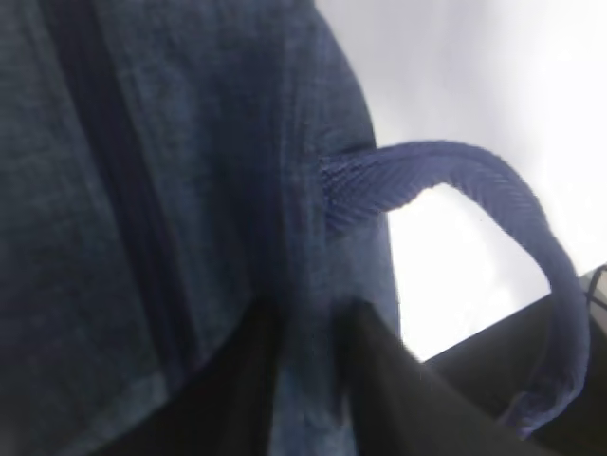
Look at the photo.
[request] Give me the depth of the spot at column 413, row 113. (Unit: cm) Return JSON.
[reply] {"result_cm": 27.8}
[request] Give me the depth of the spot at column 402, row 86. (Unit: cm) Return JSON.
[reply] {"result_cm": 27.2}
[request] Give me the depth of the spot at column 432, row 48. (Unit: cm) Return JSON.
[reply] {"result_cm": 26.8}
